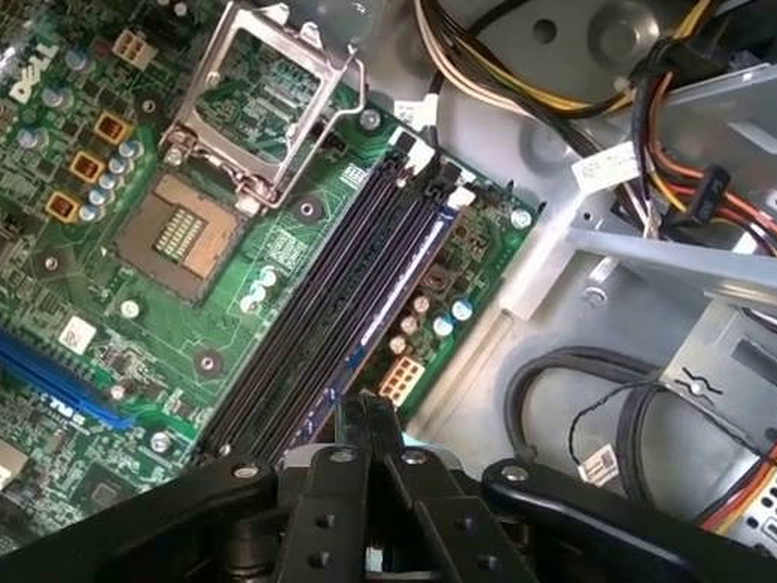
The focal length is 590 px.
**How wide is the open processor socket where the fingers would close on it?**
approx. 3.9 cm

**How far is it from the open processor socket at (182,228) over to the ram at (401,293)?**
approx. 9.2 cm

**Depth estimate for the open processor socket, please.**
approx. 23.7 cm

